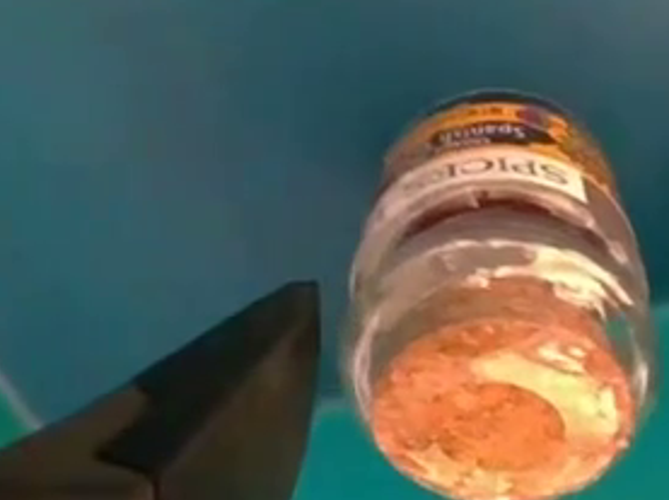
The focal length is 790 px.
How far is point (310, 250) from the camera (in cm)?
15.0
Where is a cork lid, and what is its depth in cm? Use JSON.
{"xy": [503, 409], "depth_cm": 8.6}
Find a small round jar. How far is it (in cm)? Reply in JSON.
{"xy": [498, 353], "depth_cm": 8.4}
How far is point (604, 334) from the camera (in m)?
0.09
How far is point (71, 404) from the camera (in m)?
0.17
